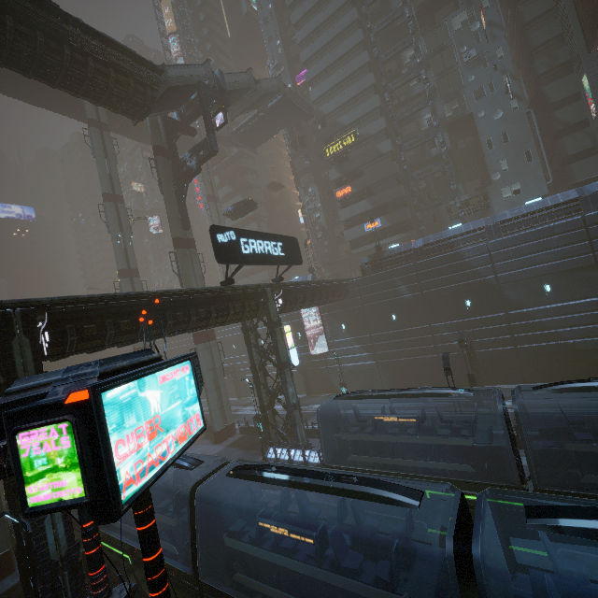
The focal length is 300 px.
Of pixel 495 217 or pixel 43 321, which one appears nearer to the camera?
pixel 43 321

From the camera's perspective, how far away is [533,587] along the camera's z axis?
19.9ft

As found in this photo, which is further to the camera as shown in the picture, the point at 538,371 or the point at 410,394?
the point at 538,371

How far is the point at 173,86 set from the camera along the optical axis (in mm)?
24391

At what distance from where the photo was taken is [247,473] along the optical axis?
9.58 m

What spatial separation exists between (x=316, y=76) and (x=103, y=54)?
31654 mm

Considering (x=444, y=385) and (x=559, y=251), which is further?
(x=444, y=385)

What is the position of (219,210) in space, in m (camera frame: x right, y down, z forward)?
(-12.81, -14.16, 47.94)

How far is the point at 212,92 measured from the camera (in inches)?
1057

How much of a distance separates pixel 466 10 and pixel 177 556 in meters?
54.9

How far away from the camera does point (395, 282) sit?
29250mm

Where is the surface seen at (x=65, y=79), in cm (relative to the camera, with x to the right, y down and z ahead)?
(-1517, -1426, 1945)

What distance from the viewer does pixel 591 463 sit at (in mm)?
11102

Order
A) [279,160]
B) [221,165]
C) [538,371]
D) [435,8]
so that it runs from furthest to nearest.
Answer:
[279,160] > [221,165] > [435,8] > [538,371]

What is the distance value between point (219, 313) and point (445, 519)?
14.1 meters

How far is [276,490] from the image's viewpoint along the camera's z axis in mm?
18078

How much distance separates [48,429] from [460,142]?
49.3 meters

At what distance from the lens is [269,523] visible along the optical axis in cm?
793

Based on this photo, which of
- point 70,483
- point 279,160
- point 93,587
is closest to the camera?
point 70,483

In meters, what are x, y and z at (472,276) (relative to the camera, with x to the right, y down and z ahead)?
(14.84, -1.96, 25.59)

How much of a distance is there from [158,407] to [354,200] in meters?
40.9

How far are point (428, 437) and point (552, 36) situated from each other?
44.6 metres

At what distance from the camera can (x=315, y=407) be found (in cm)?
3055
